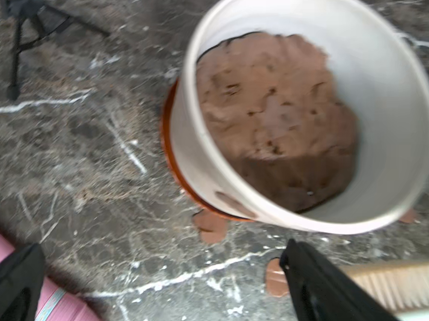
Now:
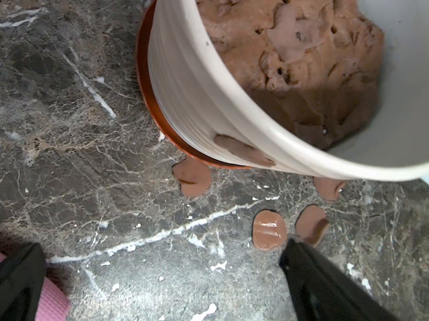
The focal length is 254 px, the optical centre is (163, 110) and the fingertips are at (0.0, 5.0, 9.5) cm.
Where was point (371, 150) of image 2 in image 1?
[344, 209]
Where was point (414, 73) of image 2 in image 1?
[380, 147]
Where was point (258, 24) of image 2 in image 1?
[251, 109]
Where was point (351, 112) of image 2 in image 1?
[332, 177]
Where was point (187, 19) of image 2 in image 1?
[192, 114]
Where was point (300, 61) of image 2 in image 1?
[285, 137]
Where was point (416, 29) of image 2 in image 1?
[378, 113]
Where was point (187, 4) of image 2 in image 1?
[192, 104]
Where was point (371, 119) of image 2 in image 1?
[349, 183]
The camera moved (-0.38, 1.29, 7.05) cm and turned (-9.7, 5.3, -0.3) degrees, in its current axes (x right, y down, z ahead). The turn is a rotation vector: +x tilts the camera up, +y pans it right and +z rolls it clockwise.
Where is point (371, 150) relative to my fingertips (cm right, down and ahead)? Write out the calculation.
Match in image 1: (344, 209)
Lens distortion: small
With the camera's turn undone = (344, 209) rotated by (9.7, -5.3, 0.3) degrees = (303, 159)
Disparity in x = 303 - 371 = -68 px
Pixels from centre = 303 - 163 = 140 px
Depth = (focal length * move right - pixels from centre * move ahead) / disparity = (254 * (-0.38) - 140 * 7.05) / (-68) = (-96.52 - 987) / (-68) = -1083.52 / (-68) = 15.9 cm
Right of the camera = (x - centre x) * depth / focal length = (371 - 163) * 15.9 / 254 = 13.0 cm
Down from the camera = (y - centre y) * depth / focal length = (150 - 110) * 15.9 / 254 = 2.5 cm
From the fingertips = (right, down, depth) - fingertips = (13.0, 2.5, 15.9) - (0.0, 5.0, 9.5) = (13.0, -2.5, 6.4) cm
Between the fingers? no
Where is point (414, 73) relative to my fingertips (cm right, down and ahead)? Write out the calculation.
Match in image 1: (380, 147)
Lens distortion: small
With the camera's turn undone = (380, 147) rotated by (9.7, -5.3, 0.3) degrees = (340, 104)
Disparity in x = 340 - 414 = -74 px
Pixels from centre = 340 - 163 = 177 px
Depth = (focal length * move right - pixels from centre * move ahead) / disparity = (254 * (-0.38) - 177 * 7.05) / (-74) = (-96.52 - 1247.85) / (-74) = -1344.37 / (-74) = 18.2 cm
Right of the camera: about 18.1 cm
Down from the camera: about -2.5 cm
From the fingertips = (right, down, depth) - fingertips = (18.1, -2.5, 18.2) - (0.0, 5.0, 9.5) = (18.1, -7.5, 8.7) cm
Between the fingers? no
